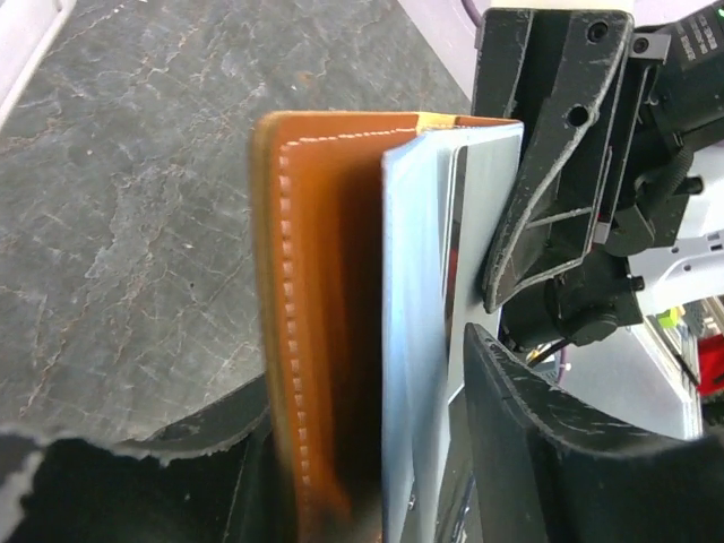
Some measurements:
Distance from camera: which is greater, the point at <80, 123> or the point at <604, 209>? The point at <80, 123>.
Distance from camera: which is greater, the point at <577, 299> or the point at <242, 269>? The point at <577, 299>.
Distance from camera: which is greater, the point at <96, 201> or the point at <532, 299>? The point at <532, 299>.
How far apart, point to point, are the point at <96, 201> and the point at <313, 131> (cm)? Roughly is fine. About 27 cm.
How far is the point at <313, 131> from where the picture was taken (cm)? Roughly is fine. About 7 cm.
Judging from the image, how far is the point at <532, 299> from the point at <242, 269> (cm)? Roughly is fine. About 28 cm.
